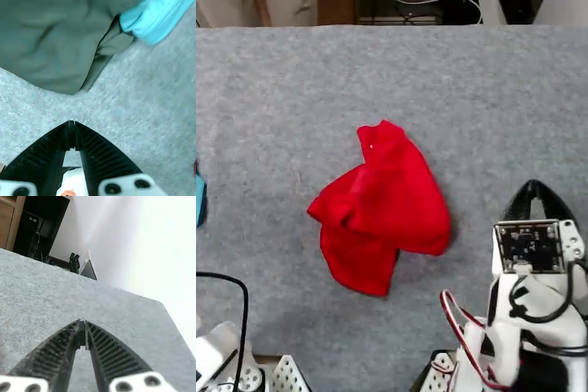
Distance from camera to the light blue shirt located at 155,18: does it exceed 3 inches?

Yes

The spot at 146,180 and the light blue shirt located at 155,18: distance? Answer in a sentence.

Between the spot at 146,180 and the light blue shirt located at 155,18, the distance is 6 inches.

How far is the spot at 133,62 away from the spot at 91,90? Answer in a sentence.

The estimated distance from the spot at 91,90 to the spot at 133,62 is 2 inches.

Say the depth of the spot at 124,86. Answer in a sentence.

The camera is separated from the spot at 124,86 by 9 inches.

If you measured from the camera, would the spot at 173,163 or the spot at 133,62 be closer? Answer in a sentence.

Looking at the spot at 173,163 and the spot at 133,62, the camera sits closer to the spot at 133,62.

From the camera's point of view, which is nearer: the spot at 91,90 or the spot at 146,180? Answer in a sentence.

Of the two, the spot at 91,90 and the spot at 146,180, the one nearest the camera is the spot at 146,180.

